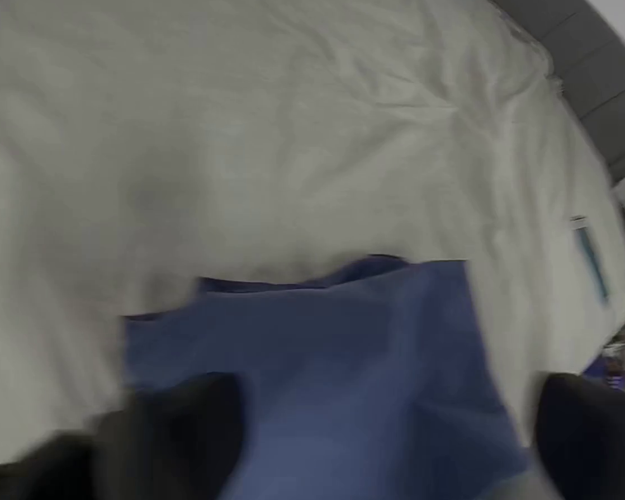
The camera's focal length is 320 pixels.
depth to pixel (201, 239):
196 millimeters
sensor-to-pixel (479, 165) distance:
339 millimeters
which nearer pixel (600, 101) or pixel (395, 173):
pixel (395, 173)
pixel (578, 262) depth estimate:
386 millimeters
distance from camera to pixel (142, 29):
212 millimeters
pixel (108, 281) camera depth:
165 millimeters
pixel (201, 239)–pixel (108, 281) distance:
64 millimeters
